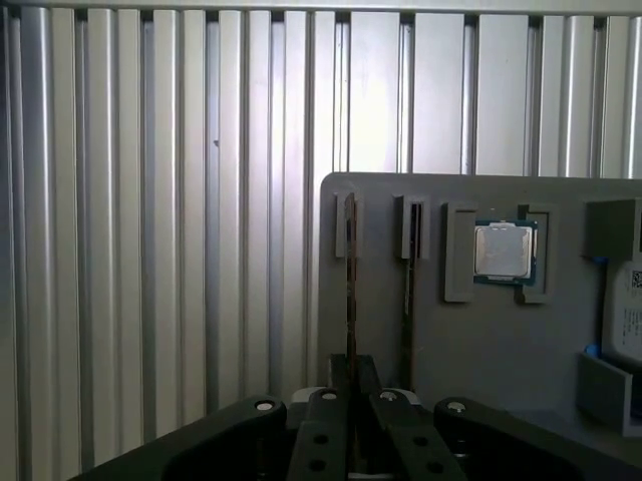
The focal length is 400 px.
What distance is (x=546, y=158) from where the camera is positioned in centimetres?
24.2

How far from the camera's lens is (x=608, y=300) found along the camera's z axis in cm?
23.1

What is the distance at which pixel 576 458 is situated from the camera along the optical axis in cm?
8.0

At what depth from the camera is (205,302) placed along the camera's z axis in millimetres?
246

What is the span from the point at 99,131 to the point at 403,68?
19.0 cm

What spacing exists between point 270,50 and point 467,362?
0.740 ft

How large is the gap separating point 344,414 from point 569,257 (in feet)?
0.654

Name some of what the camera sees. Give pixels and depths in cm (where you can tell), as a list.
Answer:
- square silver processor chip (504,252): 22.9 cm
- grey fixture (482,351): 24.1 cm
- ram (351,265)

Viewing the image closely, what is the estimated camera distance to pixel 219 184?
243mm

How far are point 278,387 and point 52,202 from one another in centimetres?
18.1

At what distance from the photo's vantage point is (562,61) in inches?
9.46

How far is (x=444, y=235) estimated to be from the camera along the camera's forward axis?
0.765 ft

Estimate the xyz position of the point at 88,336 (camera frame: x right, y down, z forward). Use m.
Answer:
(-0.147, 0.058, 0.248)

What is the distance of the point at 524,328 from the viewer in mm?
240

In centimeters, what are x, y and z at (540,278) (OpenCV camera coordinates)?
(12.8, 1.9, 23.0)
